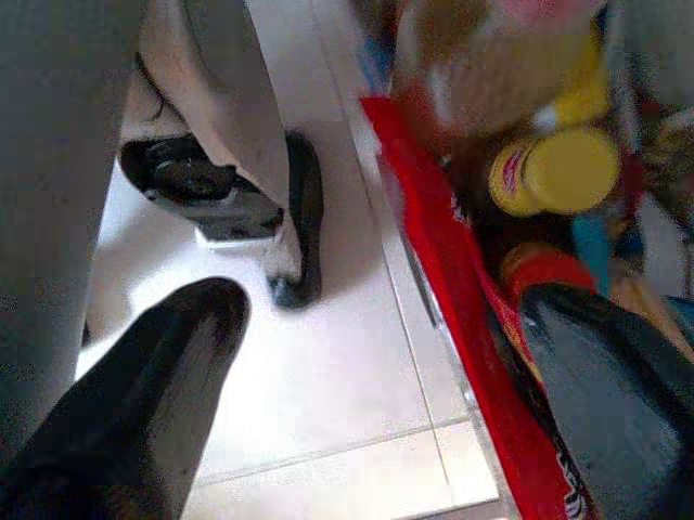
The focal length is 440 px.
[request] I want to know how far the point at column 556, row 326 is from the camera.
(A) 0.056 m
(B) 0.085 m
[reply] B
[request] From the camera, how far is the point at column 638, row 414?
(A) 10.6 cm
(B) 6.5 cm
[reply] B
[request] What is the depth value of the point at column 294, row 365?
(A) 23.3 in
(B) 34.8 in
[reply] A
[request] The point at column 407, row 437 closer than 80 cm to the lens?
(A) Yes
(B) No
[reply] A
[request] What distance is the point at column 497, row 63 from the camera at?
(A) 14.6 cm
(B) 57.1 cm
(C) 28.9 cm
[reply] A
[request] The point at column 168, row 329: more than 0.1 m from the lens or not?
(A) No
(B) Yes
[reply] A
